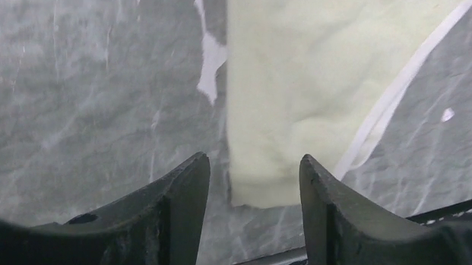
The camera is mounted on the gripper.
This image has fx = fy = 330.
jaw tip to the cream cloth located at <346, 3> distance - 12 cm.
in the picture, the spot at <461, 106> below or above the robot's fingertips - Above.
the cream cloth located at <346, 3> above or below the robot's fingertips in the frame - Above.
